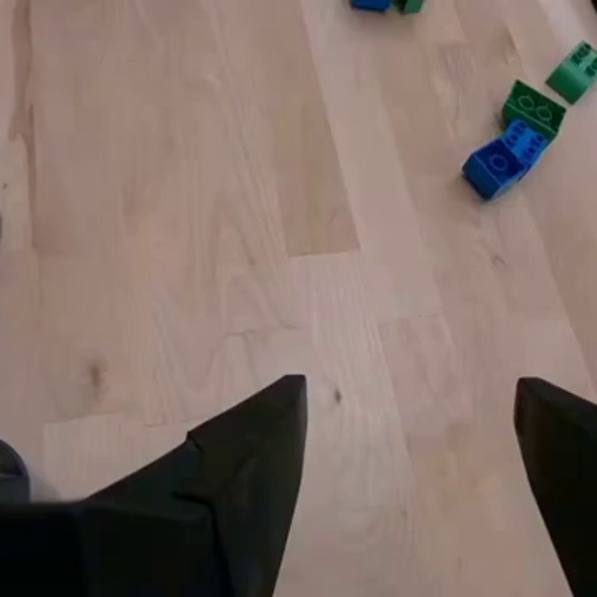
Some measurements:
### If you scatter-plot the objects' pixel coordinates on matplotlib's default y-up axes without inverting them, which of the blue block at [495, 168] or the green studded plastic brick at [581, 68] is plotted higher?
the blue block

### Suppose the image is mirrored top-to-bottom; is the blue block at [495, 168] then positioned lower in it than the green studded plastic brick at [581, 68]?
no

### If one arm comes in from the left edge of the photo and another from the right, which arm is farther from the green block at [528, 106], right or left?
left

